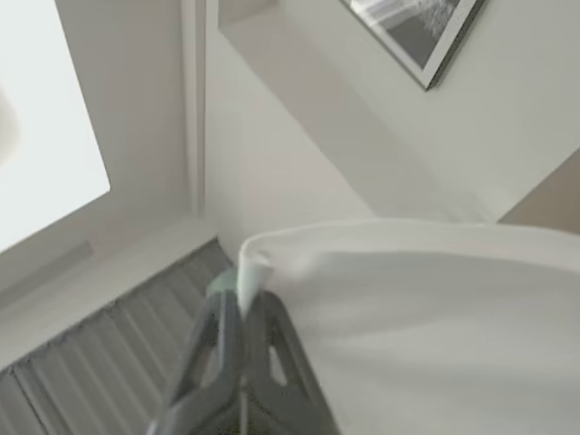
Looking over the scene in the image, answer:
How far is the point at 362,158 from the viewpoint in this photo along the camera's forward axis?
2169 millimetres

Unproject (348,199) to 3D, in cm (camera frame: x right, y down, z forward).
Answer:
(20.7, -6.1, 218.9)

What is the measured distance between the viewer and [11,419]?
3.339m

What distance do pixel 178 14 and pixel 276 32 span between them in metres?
0.445

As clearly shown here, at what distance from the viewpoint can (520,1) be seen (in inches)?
60.03

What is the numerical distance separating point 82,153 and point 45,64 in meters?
0.614

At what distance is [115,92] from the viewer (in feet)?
8.615

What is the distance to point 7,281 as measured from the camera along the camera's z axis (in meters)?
3.260

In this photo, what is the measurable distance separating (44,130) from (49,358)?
1576mm

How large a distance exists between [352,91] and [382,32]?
13.71 inches

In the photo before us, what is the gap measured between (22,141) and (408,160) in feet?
5.545

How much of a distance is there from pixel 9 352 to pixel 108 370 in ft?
1.990

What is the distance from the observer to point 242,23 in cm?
237.5

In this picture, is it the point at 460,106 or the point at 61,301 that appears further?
the point at 61,301

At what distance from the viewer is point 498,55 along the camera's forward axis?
1.669 meters

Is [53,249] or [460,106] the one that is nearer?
[460,106]

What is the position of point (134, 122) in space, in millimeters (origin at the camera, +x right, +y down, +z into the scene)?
(-754, -459, 2897)

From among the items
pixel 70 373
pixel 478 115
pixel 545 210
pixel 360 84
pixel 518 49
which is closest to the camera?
pixel 545 210

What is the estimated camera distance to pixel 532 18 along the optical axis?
1527 mm

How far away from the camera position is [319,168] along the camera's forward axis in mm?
2247

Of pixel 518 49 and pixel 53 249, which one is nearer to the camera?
pixel 518 49

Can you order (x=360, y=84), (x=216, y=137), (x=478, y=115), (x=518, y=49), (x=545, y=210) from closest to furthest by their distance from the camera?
(x=545, y=210)
(x=518, y=49)
(x=478, y=115)
(x=360, y=84)
(x=216, y=137)

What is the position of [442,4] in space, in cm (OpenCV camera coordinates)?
(41.2, -57.8, 170.8)
